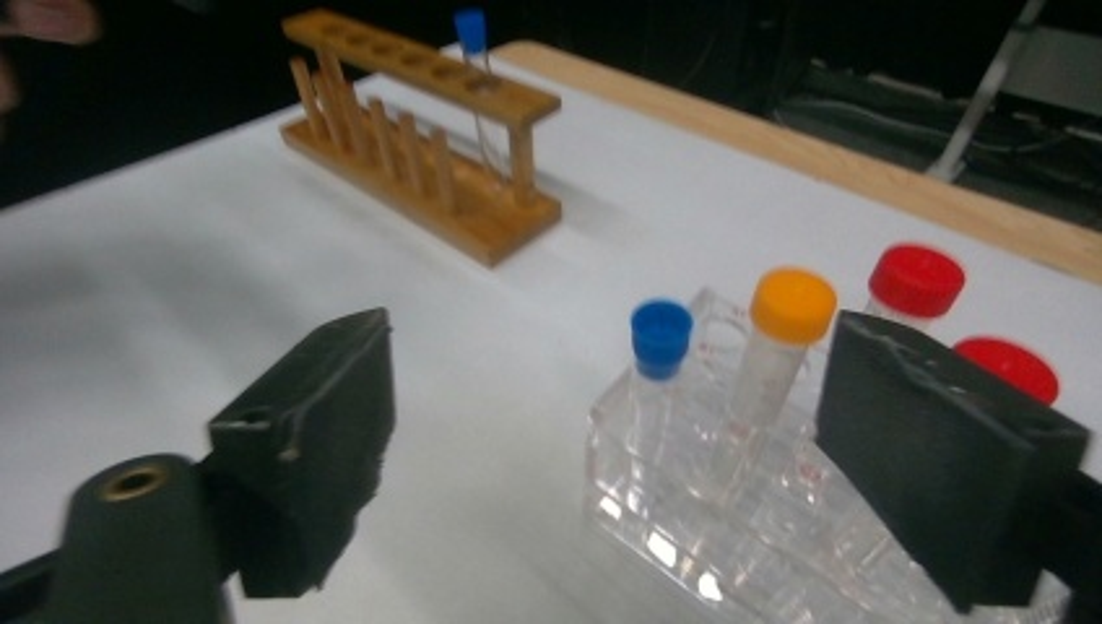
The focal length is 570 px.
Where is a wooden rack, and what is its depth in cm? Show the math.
Location: (484, 209)
Edge pixels: (390, 201), (446, 58)
Span in the image = sqrt((446 - 390)^2 + (201 - 58)^2) = 154 px
True span ≈ 9.7 cm
Depth = focal length * true span / span in the image = 570 * 9.7 / 154 = 35.9 cm
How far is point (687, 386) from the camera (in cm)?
19.3
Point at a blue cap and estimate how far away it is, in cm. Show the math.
Location: (658, 318)
Edge pixels: (662, 300), (662, 378)
Span in the image = 378 - 300 = 78 px
True span ≈ 2.1 cm
Depth = focal length * true span / span in the image = 570 * 2.1 / 78 = 15.3 cm
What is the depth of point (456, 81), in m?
0.334
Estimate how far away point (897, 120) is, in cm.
172.5
